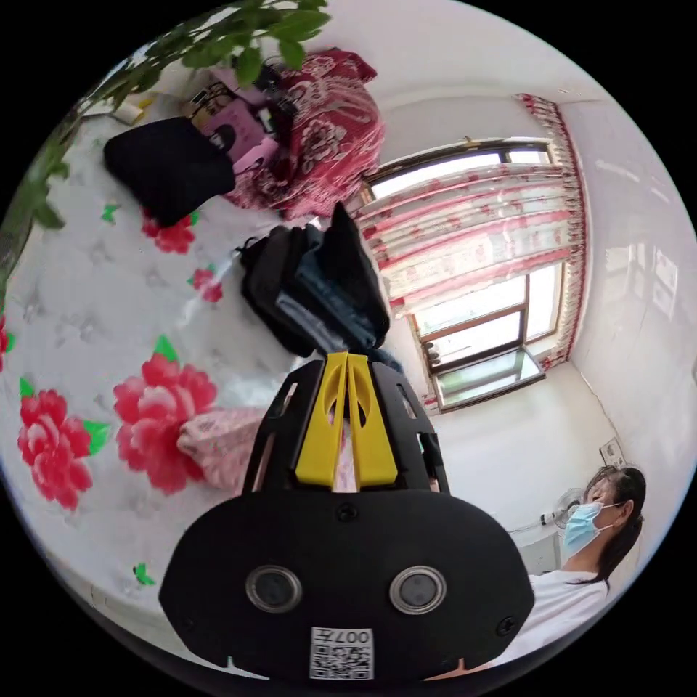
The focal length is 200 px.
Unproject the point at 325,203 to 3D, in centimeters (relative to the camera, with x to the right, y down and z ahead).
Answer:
(-16.4, -99.2, 112.7)

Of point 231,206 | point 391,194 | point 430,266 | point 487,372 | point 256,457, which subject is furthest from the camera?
point 487,372

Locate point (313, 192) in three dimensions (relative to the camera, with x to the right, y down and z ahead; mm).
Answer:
(-185, -802, 819)

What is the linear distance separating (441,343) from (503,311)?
3.135ft

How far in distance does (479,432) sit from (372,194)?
9.408ft

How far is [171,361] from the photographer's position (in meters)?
0.257

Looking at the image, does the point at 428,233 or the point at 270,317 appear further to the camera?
the point at 428,233

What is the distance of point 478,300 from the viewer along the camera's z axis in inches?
84.24

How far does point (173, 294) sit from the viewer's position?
279 millimetres

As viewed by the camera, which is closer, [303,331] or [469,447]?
[303,331]

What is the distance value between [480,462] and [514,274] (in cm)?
210.7

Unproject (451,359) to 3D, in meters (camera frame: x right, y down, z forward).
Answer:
(1.450, 0.067, 2.704)

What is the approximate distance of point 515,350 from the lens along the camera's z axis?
8.027 feet

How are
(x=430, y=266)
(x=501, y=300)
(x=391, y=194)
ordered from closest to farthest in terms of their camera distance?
(x=391, y=194) → (x=430, y=266) → (x=501, y=300)

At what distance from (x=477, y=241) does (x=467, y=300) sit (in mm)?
857

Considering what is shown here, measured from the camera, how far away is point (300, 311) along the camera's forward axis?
46.9 cm

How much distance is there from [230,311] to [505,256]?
219.3 cm

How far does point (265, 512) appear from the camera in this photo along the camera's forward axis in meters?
0.044

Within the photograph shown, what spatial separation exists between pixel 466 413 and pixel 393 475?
9.668 feet

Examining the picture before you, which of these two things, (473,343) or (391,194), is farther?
(473,343)

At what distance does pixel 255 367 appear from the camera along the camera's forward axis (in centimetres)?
45.1

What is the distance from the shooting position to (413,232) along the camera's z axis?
1.464 meters

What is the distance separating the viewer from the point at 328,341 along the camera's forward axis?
0.563m
